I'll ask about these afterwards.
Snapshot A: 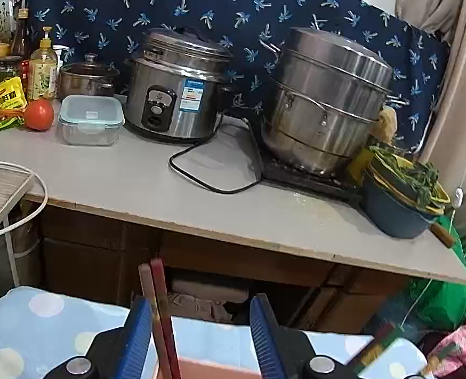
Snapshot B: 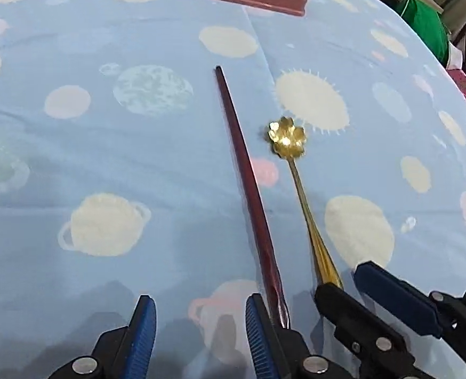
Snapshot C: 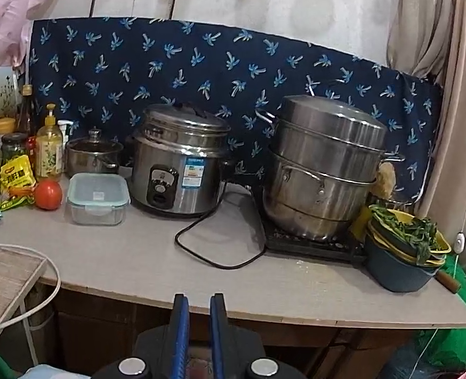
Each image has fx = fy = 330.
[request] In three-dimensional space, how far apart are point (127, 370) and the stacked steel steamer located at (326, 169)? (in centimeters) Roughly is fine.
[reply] 69 cm
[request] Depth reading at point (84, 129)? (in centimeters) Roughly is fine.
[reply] 104 cm
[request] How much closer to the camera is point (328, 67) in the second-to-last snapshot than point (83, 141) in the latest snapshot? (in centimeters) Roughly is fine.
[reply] 64 cm
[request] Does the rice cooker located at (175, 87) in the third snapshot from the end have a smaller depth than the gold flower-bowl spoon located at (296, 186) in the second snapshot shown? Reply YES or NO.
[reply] NO
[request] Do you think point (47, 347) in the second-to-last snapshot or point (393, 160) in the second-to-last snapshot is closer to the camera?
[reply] Point (47, 347) in the second-to-last snapshot
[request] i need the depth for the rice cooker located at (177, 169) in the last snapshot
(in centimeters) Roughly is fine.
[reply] 77 cm
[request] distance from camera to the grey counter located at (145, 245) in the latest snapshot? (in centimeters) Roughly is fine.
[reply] 69 cm
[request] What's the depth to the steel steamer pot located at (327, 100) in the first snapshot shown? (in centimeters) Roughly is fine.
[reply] 68 cm
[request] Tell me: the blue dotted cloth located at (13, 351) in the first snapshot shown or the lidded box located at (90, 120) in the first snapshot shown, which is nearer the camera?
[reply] The blue dotted cloth
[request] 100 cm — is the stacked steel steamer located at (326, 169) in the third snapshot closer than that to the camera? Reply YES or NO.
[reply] YES
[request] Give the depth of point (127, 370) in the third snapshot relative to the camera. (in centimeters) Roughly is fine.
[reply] 7 cm
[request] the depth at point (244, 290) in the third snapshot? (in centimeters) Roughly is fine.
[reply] 62 cm
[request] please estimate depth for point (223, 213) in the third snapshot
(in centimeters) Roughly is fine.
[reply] 93 cm
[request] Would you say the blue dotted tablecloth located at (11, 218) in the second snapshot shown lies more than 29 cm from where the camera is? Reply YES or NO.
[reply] NO
